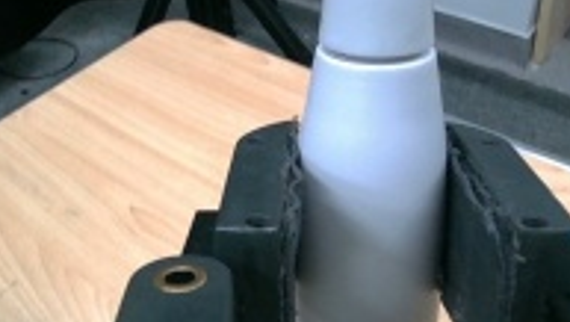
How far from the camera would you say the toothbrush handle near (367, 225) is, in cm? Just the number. 8.9
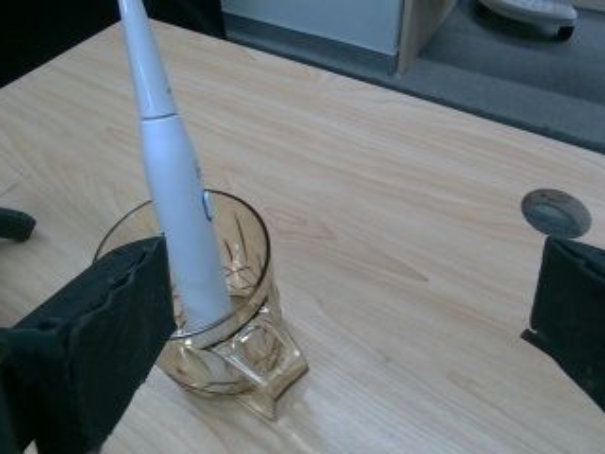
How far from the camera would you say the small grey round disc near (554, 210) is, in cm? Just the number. 31.0
